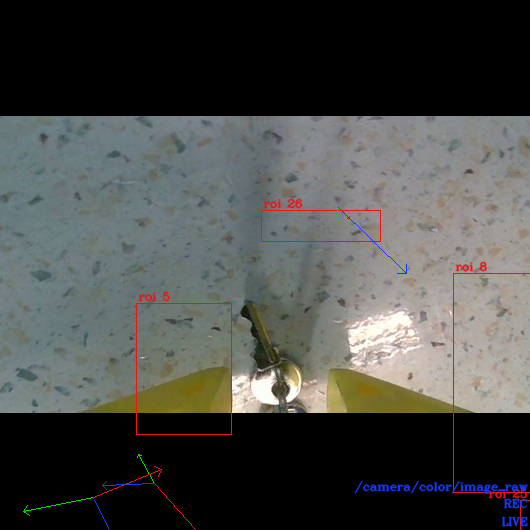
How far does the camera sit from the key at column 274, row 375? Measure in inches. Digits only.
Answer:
4.0
